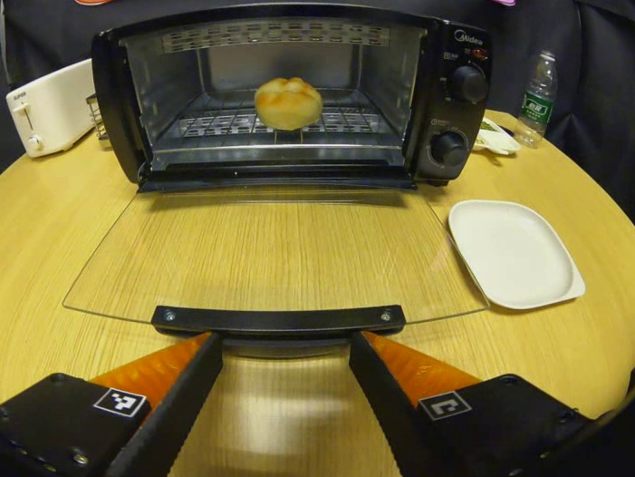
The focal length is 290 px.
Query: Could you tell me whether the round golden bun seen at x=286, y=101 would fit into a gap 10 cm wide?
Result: yep
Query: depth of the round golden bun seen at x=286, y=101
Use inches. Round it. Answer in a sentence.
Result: Relative to the camera, the round golden bun seen at x=286, y=101 sits at a depth of 10 in.
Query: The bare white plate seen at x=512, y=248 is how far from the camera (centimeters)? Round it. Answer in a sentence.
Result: Along the camera's viewing axis, the bare white plate seen at x=512, y=248 is 21 cm out.
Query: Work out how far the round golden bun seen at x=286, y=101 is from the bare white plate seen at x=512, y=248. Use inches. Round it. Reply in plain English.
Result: Straight-line distance, the round golden bun seen at x=286, y=101 to the bare white plate seen at x=512, y=248: 10 in.
